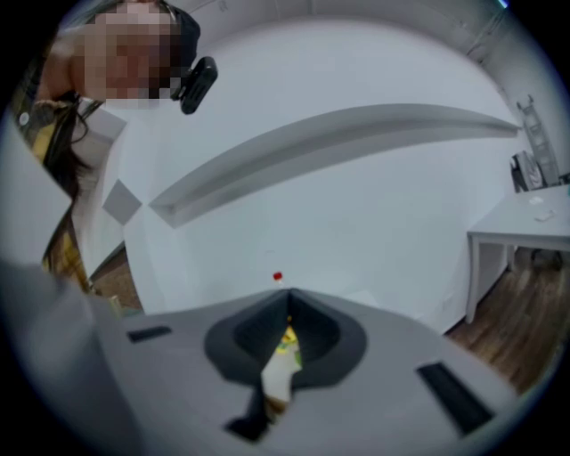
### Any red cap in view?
Yes.

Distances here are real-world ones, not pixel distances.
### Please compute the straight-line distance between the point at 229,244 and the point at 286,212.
~324 millimetres.

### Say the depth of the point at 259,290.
~608 millimetres.

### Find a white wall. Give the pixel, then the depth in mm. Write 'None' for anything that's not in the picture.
357,215, 540 millimetres

